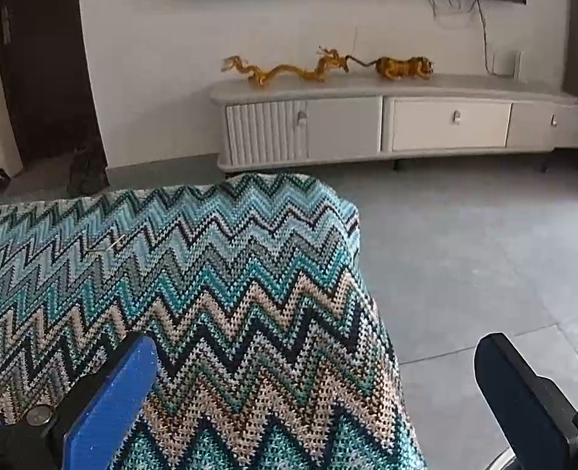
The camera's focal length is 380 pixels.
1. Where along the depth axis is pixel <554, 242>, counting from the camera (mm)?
I'd say 1081 mm.
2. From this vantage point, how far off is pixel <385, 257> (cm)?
I'd say 110.3 cm.
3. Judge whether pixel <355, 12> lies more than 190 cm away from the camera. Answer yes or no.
no
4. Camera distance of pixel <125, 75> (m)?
It's 1.472 m away.
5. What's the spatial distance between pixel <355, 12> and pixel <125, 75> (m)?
1.041 m or so.
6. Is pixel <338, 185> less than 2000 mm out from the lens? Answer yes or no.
yes
